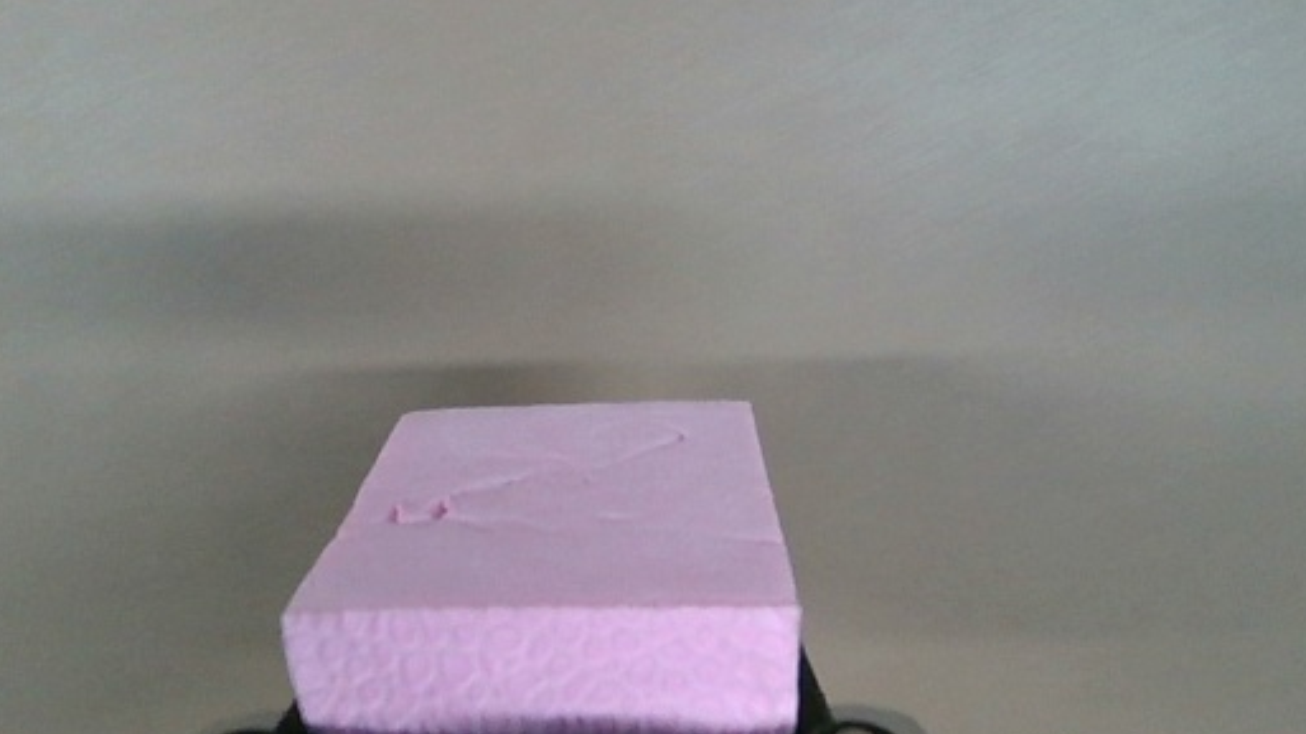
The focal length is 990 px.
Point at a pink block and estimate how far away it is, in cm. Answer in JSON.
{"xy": [539, 636], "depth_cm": 11.1}
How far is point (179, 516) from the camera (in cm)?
26.6
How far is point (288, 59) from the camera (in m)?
0.251
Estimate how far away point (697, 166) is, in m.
0.252
